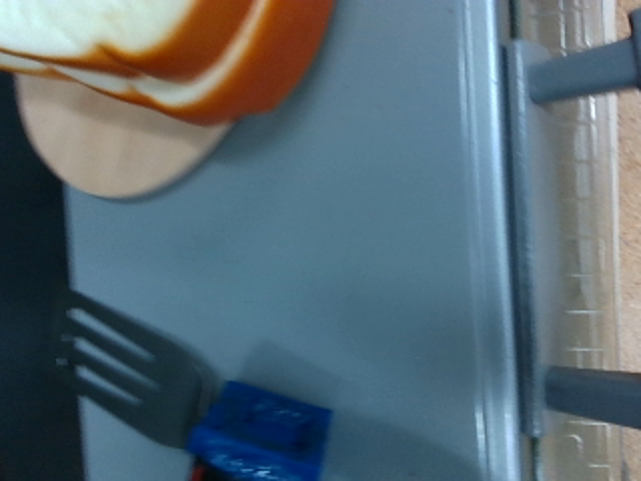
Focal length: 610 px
Please report the distance between the lens and the blue block at [261, 431]. Roughly is fine.
Answer: approx. 0.20 metres
Please report the distance between the lens and the door handle at [583, 73]. Roughly is fine.
Answer: approx. 0.19 metres
Please report the distance between the lens and the fork at [111, 361]. Roughly is fine.
Answer: approx. 0.26 metres
Please report the distance between the lens and pixel [347, 69]. Roughly is fine.
Answer: approx. 0.21 metres
